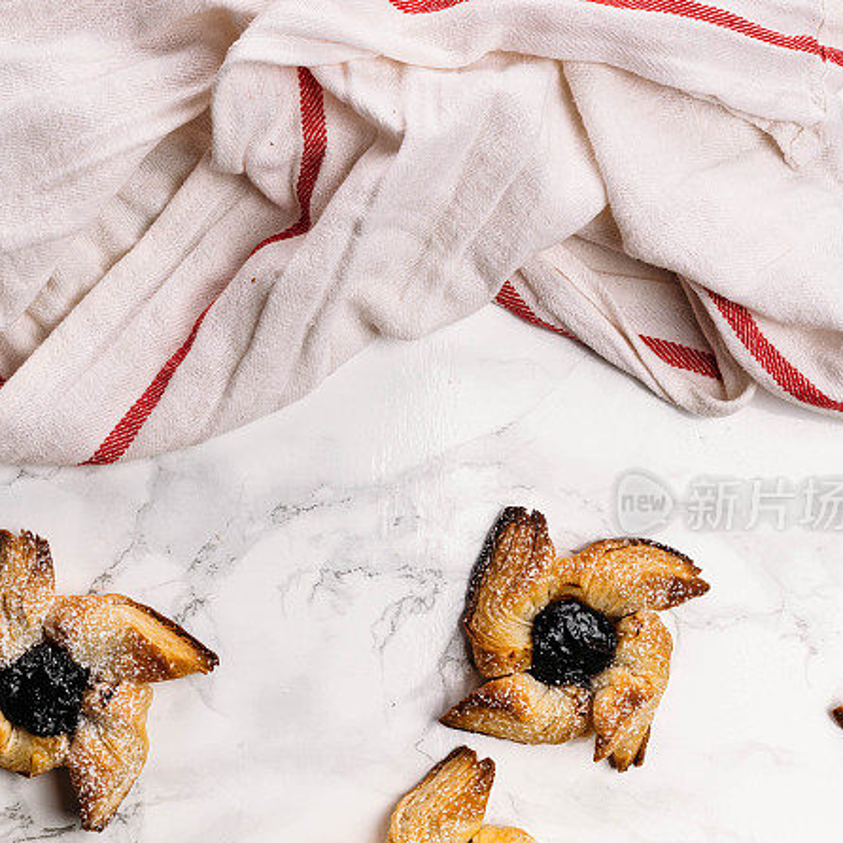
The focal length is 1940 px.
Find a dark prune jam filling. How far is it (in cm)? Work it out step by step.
Position in the image: (42, 690)
Opposite edges: (12, 721), (74, 660)
Span in pixels = sqrt((74 - 12)^2 + (721 - 660)^2) = 87 px
True span: about 3.0 cm
Depth = focal length * true span / span in pixels = 1940 * 3.0 / 87 = 66.9 cm
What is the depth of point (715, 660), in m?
0.71
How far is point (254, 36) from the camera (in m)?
0.64
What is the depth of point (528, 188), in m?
0.66
